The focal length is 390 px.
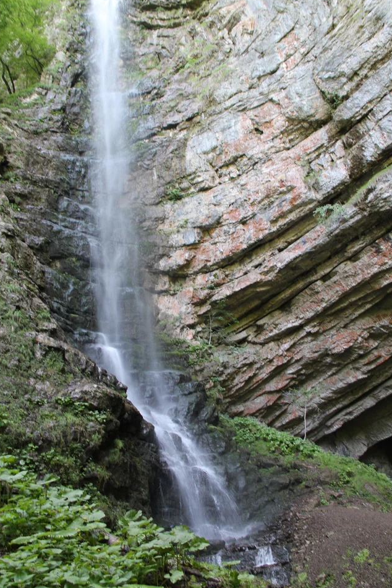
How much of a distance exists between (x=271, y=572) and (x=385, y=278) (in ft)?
24.9

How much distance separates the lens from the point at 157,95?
52.9 feet

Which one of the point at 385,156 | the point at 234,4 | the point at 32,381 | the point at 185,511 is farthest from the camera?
the point at 234,4

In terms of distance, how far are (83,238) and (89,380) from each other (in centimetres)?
702

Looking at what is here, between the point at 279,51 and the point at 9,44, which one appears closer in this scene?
the point at 279,51

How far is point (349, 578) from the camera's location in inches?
183

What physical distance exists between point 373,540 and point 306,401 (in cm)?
600

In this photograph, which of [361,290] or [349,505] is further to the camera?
[361,290]

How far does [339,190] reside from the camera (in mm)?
10463

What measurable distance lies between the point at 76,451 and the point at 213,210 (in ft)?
28.7

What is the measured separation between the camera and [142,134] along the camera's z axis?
15421 mm

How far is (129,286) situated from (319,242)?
236 inches

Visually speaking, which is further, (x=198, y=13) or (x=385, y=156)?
(x=198, y=13)

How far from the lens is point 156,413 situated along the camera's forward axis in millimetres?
9370

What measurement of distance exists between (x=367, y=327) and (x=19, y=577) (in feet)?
34.4

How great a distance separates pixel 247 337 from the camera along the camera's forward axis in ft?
38.6

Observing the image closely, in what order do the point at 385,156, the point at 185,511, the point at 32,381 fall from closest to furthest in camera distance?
the point at 32,381 → the point at 185,511 → the point at 385,156

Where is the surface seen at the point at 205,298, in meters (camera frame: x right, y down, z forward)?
(0.29, 0.13, 11.79)

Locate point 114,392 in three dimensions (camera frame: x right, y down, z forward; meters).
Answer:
(-1.38, 1.67, 6.55)

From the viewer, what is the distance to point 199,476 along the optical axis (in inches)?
304

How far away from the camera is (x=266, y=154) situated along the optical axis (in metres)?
12.0

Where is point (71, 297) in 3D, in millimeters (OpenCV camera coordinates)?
(-3506, 89, 10861)

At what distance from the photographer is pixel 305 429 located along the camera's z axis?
11214 millimetres
